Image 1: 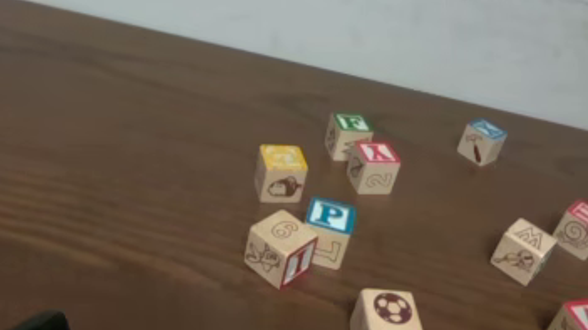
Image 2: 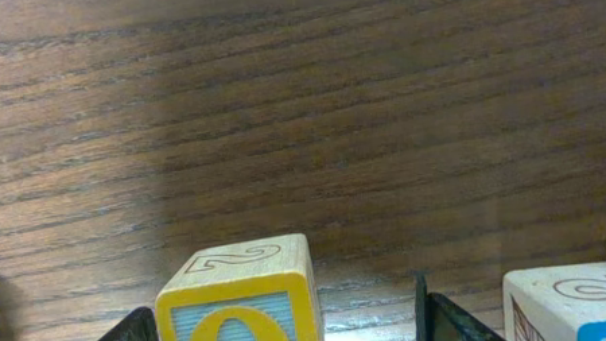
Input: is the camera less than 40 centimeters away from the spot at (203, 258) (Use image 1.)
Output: Yes
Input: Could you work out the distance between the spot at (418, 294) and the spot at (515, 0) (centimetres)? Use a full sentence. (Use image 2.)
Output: A straight line from the spot at (418, 294) to the spot at (515, 0) would be 7.4 centimeters long.
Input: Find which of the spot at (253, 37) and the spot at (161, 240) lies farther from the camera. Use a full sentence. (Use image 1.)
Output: Of the spot at (253, 37) and the spot at (161, 240), the more remote from the camera is the spot at (253, 37).
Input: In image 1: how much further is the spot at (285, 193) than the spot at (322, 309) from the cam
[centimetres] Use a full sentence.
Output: Relative to the spot at (322, 309), the spot at (285, 193) is further back by 7.2 centimeters.
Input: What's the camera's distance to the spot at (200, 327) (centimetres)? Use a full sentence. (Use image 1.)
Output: The photo places the spot at (200, 327) at a depth of 29.5 centimeters.
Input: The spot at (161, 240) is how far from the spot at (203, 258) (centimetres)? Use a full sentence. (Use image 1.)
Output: The 3D distance between the spot at (203, 258) and the spot at (161, 240) comes to 3.0 centimeters.
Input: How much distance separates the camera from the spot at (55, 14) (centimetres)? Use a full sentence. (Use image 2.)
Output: The distance between the lens and the spot at (55, 14) is 10.6 centimeters.
